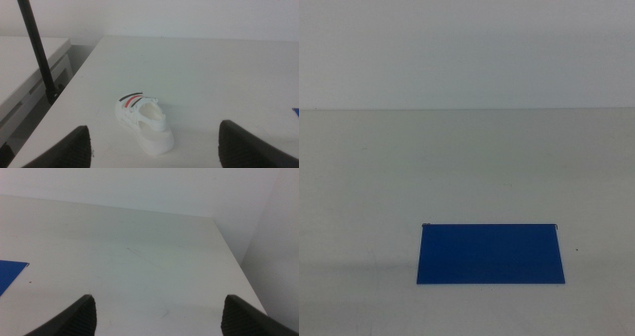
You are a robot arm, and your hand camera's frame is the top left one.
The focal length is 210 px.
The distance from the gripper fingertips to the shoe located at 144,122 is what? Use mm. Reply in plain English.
The straight-line distance between the gripper tips and the shoe located at 144,122 is 165 millimeters.
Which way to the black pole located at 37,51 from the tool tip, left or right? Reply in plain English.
From the hand's current position, the black pole located at 37,51 is to the left.
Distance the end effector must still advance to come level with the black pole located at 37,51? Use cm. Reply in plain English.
Looking down the gripper's axis, the fingertips are behind the black pole located at 37,51 by 34.3 centimeters.
